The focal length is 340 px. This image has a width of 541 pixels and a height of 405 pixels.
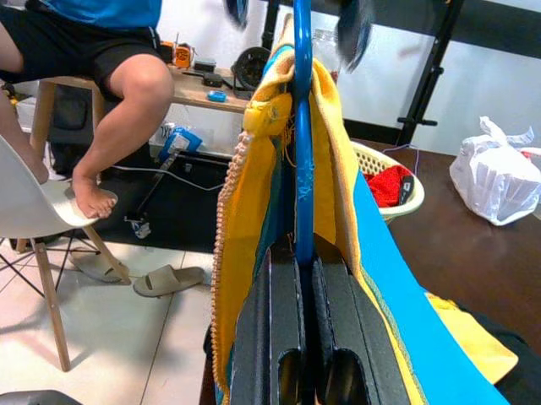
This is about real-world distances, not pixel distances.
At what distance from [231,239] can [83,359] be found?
1131 mm

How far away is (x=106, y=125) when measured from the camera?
2.927 feet

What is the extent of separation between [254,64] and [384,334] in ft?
3.662

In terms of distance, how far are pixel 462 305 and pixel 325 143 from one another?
45.1 centimetres

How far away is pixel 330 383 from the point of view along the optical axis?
6.6 centimetres

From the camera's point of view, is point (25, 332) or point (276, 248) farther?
point (25, 332)

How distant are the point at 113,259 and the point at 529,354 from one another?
1.170m

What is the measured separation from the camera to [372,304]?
0.242ft

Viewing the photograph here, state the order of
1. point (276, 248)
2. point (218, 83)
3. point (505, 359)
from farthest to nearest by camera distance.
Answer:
point (218, 83) → point (505, 359) → point (276, 248)

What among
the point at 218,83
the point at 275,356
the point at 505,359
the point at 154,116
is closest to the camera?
the point at 275,356

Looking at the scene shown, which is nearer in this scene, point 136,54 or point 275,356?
point 275,356

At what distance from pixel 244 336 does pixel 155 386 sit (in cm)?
109.4

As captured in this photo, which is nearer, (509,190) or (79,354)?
(509,190)

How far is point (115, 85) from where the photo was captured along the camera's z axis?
896mm

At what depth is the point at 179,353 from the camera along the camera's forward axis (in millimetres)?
1085

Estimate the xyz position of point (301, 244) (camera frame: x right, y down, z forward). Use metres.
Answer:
(0.008, 0.012, 0.089)

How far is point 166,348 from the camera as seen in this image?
108.1 cm

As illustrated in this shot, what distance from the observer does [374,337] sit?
67 mm

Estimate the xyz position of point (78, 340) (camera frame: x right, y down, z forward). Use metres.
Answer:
(-0.591, 0.436, 1.037)

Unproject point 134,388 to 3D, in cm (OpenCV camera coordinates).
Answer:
(-38.3, 53.7, 95.3)

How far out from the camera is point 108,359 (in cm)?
100.5

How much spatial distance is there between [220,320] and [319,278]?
48 millimetres

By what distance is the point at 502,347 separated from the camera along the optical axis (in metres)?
0.338
